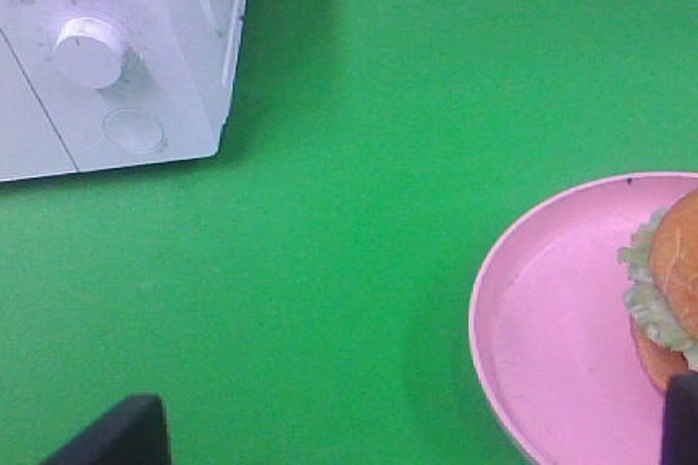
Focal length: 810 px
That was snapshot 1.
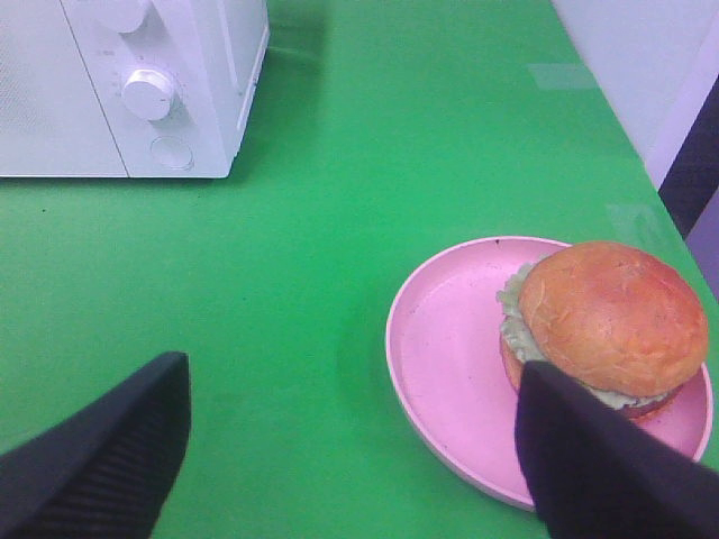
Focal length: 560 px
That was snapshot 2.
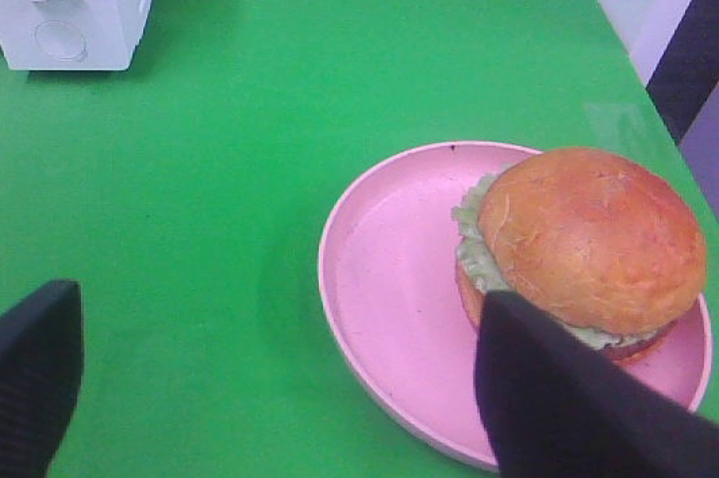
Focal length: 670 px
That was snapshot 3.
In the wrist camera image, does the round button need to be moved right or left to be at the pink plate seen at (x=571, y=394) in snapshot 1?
right
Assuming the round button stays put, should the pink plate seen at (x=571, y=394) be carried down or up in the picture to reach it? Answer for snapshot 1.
up
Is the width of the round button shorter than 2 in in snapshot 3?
yep
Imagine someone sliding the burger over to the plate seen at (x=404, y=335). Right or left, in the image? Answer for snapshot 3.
left
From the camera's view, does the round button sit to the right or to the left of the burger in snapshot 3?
left
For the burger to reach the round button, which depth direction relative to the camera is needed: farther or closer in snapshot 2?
farther
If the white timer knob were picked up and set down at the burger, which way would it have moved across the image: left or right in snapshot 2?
right
